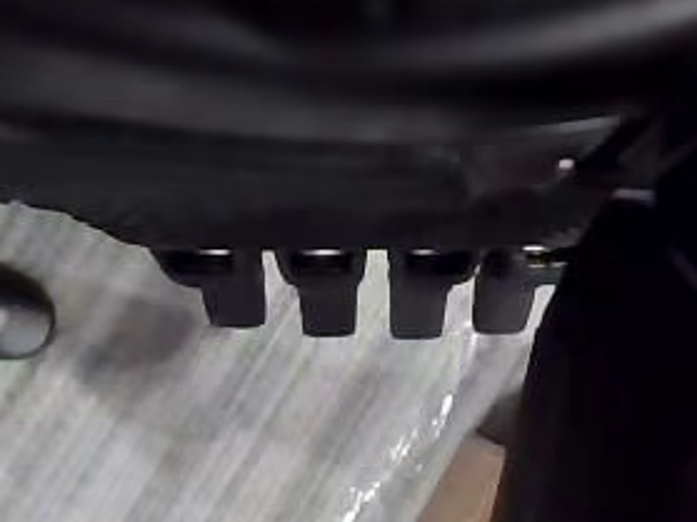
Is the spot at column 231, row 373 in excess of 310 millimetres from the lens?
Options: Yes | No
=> Yes
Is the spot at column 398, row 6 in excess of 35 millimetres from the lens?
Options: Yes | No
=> Yes
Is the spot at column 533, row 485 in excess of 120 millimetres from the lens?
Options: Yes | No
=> No
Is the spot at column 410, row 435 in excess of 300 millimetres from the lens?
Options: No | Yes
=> Yes
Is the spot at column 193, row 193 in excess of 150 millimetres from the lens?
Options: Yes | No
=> No
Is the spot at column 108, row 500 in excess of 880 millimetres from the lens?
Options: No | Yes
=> No
